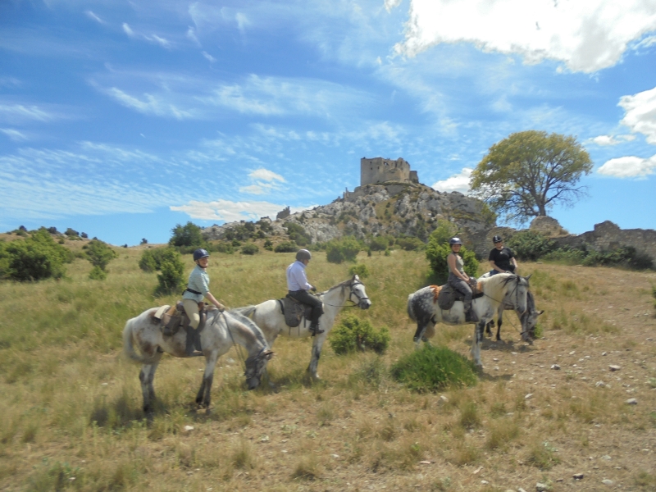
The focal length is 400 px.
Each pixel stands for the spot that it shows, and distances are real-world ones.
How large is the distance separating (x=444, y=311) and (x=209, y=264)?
19.4m

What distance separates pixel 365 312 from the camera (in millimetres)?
12492

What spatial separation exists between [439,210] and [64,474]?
77612 millimetres

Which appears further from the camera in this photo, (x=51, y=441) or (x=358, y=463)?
(x=51, y=441)

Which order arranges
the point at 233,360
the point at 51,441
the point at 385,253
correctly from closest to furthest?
the point at 51,441 → the point at 233,360 → the point at 385,253

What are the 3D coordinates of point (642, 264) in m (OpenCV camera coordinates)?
(15.11, 0.89, 19.17)

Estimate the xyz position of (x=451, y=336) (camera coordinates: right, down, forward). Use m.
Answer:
(3.13, 2.30, 10.12)

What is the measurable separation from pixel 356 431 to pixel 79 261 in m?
32.0

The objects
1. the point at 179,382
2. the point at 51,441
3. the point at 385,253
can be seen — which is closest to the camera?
the point at 51,441

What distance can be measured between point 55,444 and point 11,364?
6264 mm

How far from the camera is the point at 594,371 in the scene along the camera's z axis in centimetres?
709

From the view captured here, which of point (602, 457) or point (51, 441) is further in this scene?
point (51, 441)

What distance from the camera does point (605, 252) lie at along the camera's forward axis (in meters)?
20.0

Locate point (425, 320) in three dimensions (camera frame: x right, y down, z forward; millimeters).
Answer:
(2077, 1573, 8453)

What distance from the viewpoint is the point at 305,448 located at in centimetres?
488

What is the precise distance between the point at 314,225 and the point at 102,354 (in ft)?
182

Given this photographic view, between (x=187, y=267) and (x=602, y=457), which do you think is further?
(x=187, y=267)

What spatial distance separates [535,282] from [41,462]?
47.2ft

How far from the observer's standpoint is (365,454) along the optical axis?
468 cm

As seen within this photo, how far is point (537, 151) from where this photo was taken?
109ft

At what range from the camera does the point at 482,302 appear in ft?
26.4

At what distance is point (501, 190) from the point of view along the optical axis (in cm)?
3553

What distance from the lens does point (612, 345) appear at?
8383 mm
